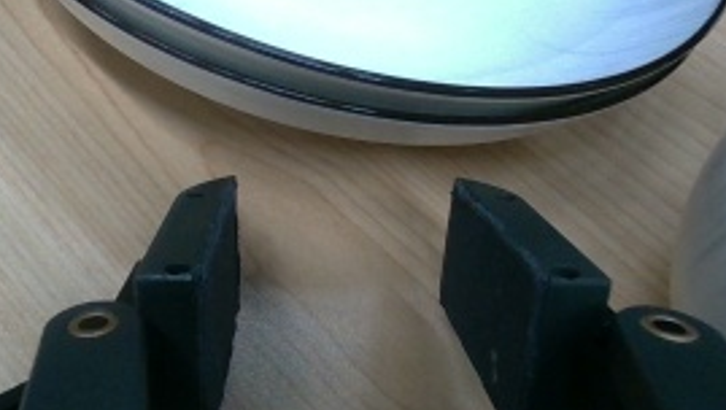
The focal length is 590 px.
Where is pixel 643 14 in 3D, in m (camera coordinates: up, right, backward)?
(0.044, 0.064, -0.143)

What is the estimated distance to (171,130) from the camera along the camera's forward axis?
4.81 inches

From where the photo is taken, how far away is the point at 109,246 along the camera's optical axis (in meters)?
0.10

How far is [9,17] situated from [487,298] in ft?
0.40

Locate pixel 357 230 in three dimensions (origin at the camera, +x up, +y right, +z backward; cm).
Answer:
(-0.5, -0.2, -12.3)

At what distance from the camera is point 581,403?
2.93 inches

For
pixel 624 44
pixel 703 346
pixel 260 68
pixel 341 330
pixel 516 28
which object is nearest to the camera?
pixel 703 346

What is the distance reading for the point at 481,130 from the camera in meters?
0.10

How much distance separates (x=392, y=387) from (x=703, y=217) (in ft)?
0.19

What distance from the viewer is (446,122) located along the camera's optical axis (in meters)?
0.10

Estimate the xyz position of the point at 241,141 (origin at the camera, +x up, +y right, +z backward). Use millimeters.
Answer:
(14, -27, -126)

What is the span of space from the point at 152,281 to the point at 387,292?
0.197ft

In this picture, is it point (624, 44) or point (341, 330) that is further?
point (624, 44)

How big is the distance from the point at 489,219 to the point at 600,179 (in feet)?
0.25

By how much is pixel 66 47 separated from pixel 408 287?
0.305ft

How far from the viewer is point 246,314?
10.6 cm

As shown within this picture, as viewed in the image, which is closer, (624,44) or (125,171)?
(125,171)

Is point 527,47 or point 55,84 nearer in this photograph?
point 55,84

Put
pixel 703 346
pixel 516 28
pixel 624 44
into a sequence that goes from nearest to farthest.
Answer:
1. pixel 703 346
2. pixel 624 44
3. pixel 516 28

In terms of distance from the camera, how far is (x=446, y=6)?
15.7 cm

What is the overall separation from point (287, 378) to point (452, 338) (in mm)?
33

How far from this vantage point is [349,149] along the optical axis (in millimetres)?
133

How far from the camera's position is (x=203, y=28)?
8.6cm
